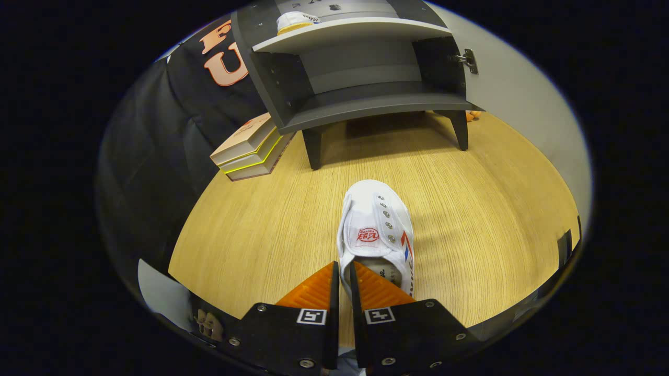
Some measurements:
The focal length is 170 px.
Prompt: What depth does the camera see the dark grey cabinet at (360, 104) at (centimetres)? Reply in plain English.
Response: Relative to the camera, the dark grey cabinet at (360, 104) sits at a depth of 23.4 centimetres.

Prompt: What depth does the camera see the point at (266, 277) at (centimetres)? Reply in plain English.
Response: Relative to the camera, the point at (266, 277) sits at a depth of 18.8 centimetres.

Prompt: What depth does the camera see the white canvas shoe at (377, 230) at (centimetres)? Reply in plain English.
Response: Relative to the camera, the white canvas shoe at (377, 230) sits at a depth of 13.1 centimetres.

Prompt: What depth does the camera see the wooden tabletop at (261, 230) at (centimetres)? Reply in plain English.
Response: Relative to the camera, the wooden tabletop at (261, 230) sits at a depth of 25.6 centimetres.

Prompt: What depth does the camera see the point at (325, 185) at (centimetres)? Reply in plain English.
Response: Relative to the camera, the point at (325, 185) sits at a depth of 28.1 centimetres.

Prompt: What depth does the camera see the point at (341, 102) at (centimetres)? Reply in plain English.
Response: Relative to the camera, the point at (341, 102) sits at a depth of 26.9 centimetres.

